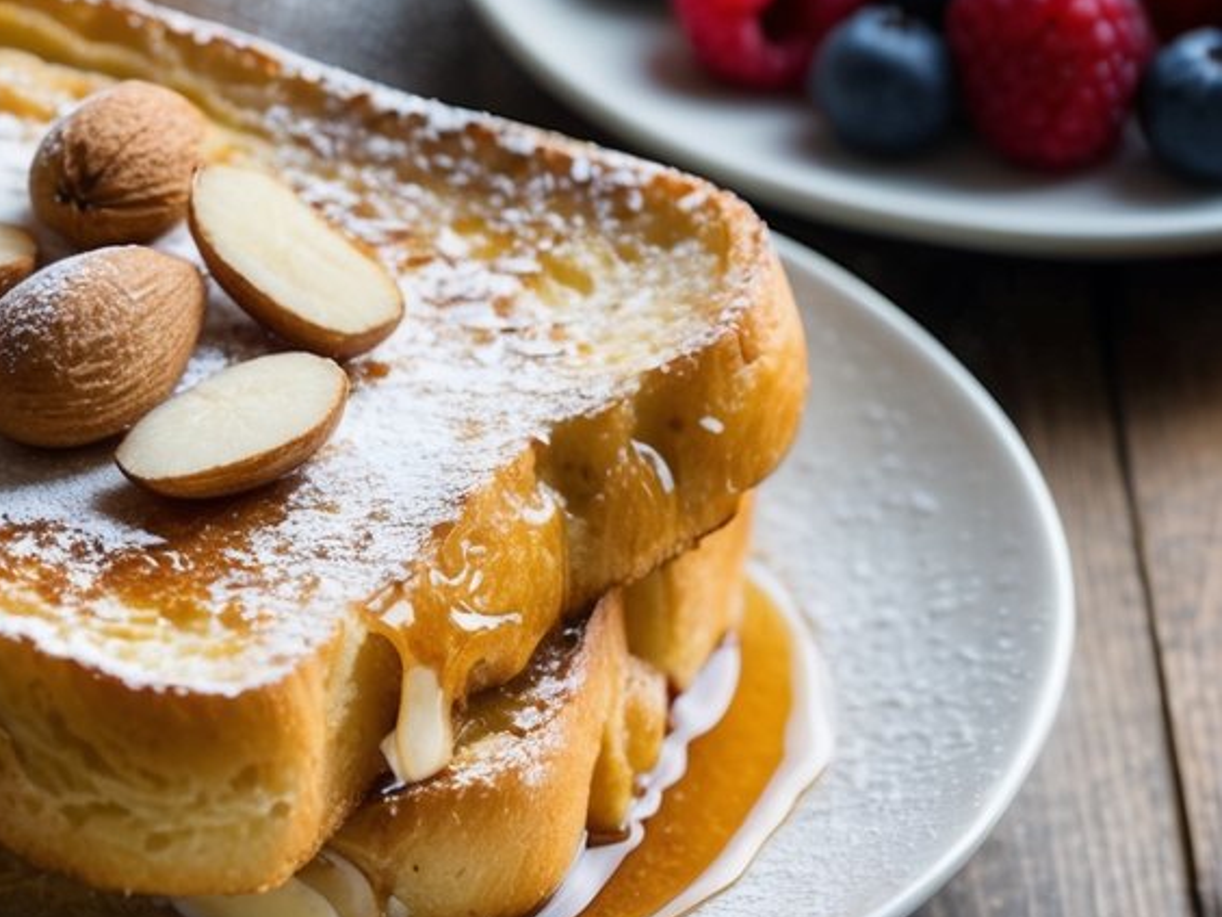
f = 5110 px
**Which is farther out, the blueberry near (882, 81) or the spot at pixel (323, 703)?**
The blueberry near (882, 81).

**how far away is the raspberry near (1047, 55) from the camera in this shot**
50.5 cm.

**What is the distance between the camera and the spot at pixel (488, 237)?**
45.0 cm.

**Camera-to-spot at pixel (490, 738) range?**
41.0 cm.

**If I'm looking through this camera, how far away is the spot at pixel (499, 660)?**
41.2 cm.

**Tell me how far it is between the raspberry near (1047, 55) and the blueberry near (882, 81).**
1.6 cm.

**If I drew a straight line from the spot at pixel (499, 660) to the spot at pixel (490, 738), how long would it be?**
0.7 cm.

